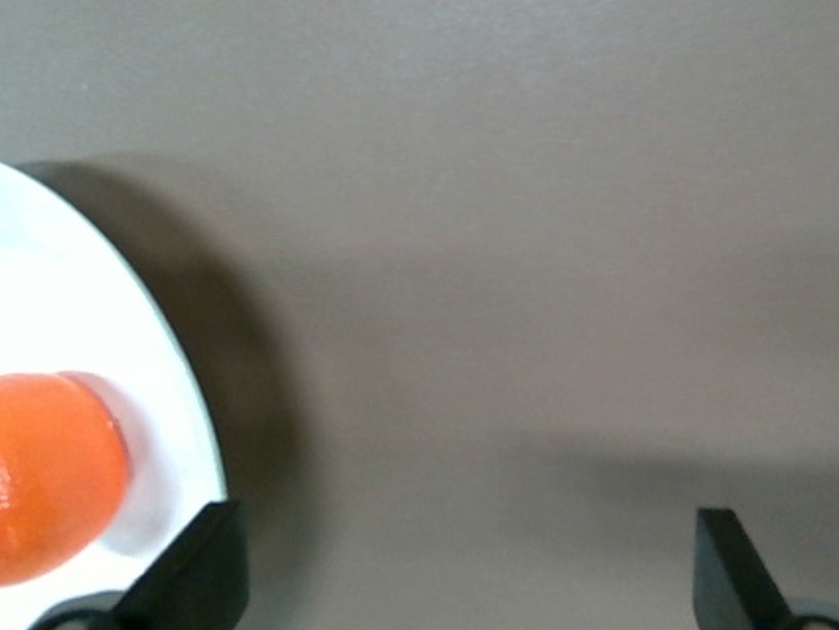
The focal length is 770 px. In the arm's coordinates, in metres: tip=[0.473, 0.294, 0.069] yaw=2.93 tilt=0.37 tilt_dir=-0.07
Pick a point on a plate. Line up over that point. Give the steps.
Plate: at (6, 283)
Where the gripper would land: (580, 399)
Gap right in the image: about -0.229 m
Gap up in the image: about 0.025 m
Image right, in the arm's axes = (cos(yaw), sin(yaw)) = (cos(2.93), sin(2.93)) = (-0.978, 0.210)
Image up, in the arm's axes = (-sin(yaw), cos(yaw)) = (-0.210, -0.978)
Move = gap right * image right + gap up * image up = -0.229 * (-0.978, 0.210) + 0.025 * (-0.210, -0.978) = (0.219, -0.073) m
Goal = tip + move = (0.473, 0.294) + (0.219, -0.073) = (0.692, 0.221) m
Distance to move = sqrt(0.219^2 + (-0.073)^2) = 0.231 m
Lined up to begin with (within 0.02 m)? 0.231 >= 0.02, so no
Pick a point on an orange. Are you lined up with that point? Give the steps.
Orange: at (12, 469)
Where the gripper would land: (580, 399)
Gap right in the image: about -0.184 m
Gap up in the image: about -0.028 m
Image right, in the arm's axes = (cos(yaw), sin(yaw)) = (cos(2.93), sin(2.93)) = (-0.978, 0.210)
Image up, in the arm's axes = (-sin(yaw), cos(yaw)) = (-0.210, -0.978)
Move = gap right * image right + gap up * image up = -0.184 * (-0.978, 0.210) + (-0.028) * (-0.210, -0.978) = (0.186, -0.011) m
Goal = tip + move = (0.473, 0.294) + (0.186, -0.011) = (0.659, 0.283) m
Distance to move = sqrt(0.186^2 + (-0.011)^2) = 0.186 m
Lined up (within 0.02 m)? 0.186 >= 0.02, so no
